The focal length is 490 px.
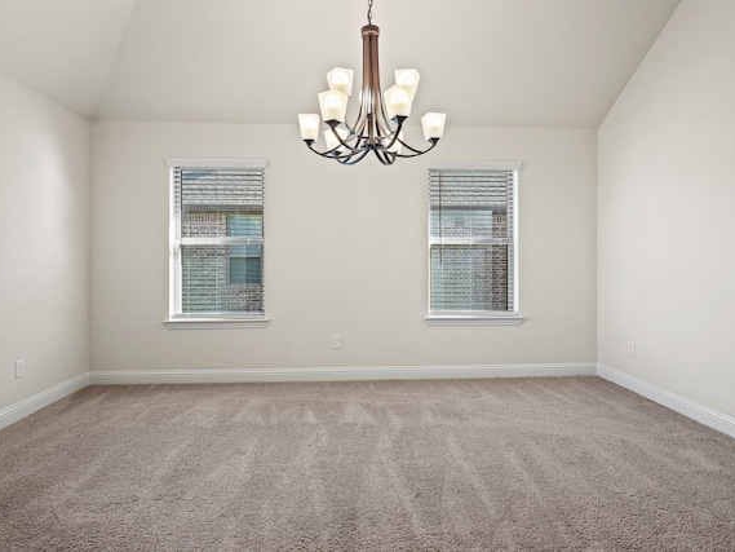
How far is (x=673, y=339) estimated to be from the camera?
3.60 m

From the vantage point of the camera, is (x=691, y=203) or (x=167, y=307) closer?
(x=691, y=203)

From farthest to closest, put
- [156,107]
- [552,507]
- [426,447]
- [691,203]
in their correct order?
[156,107] > [691,203] > [426,447] > [552,507]

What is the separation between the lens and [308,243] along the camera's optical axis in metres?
4.35

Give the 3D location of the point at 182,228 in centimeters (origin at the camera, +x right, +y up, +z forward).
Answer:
(-165, 43, 437)

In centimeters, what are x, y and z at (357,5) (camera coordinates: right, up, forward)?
(-7, 191, 347)

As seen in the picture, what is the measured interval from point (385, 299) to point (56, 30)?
3.10 metres

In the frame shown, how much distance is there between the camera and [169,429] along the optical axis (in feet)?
10.3

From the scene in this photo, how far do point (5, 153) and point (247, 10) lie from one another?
1.88 metres

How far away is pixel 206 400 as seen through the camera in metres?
3.81

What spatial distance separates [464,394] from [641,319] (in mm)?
1521

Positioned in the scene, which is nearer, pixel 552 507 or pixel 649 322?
pixel 552 507

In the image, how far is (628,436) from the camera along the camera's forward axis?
306 cm

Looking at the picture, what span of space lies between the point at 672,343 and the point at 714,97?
5.52 ft

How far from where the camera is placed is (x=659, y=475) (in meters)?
2.52

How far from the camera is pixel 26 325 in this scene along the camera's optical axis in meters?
3.40

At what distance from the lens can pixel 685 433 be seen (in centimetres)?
312

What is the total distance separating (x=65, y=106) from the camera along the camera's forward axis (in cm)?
382

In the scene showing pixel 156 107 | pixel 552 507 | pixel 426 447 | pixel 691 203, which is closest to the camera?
pixel 552 507

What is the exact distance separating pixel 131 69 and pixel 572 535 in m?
4.14

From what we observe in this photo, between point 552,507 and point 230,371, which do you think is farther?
point 230,371

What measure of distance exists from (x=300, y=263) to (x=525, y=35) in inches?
100

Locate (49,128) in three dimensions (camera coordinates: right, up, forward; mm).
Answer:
(-2393, 1108, 3654)
